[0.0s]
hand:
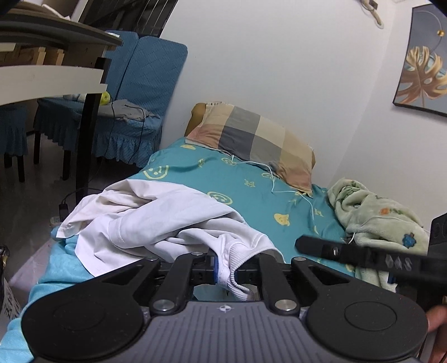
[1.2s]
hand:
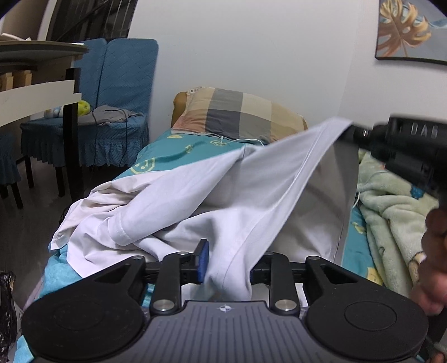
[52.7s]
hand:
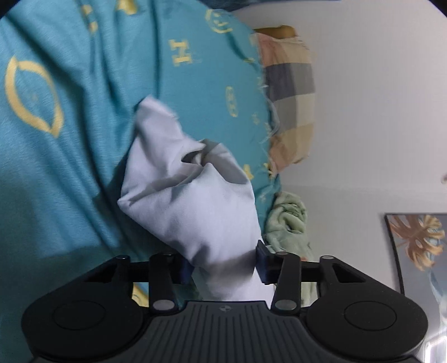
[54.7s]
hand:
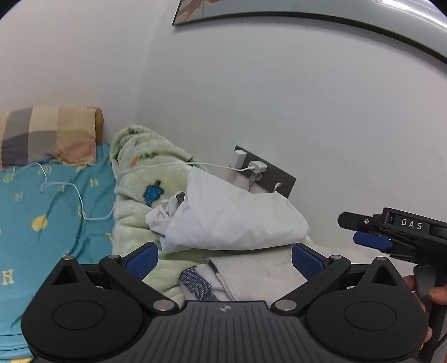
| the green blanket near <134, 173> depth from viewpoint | 0.491 m |
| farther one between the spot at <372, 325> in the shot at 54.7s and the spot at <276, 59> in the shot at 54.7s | the spot at <276, 59> in the shot at 54.7s |
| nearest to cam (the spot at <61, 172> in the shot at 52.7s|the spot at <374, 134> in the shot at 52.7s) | the spot at <61, 172> in the shot at 52.7s |
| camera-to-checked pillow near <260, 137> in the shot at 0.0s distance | 1.092 m |
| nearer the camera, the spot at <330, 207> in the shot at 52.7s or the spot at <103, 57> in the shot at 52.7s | the spot at <103, 57> in the shot at 52.7s |
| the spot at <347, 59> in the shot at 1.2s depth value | 1.090 m |
